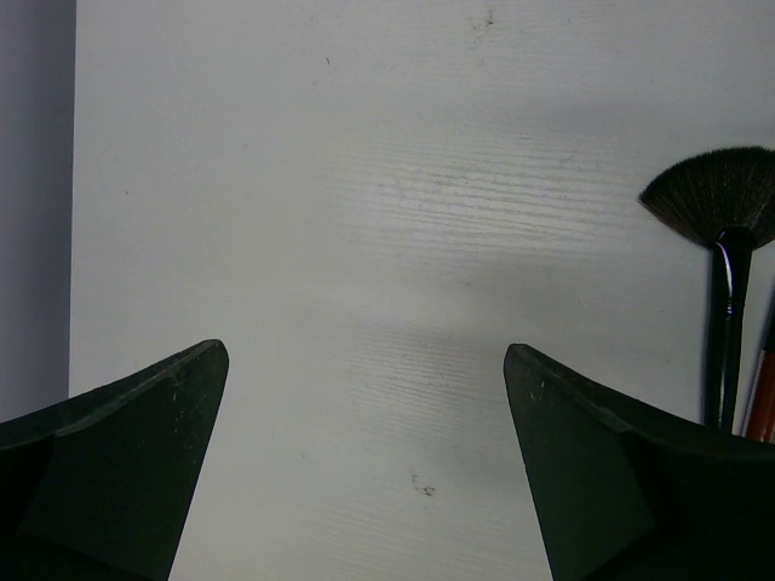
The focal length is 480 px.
can u tell if the black fan brush at (715, 196) is left or right of gripper -> Right.
Would the gripper still be short of the black fan brush at (715, 196) after advancing 4 cm in the direction it points? -> Yes.
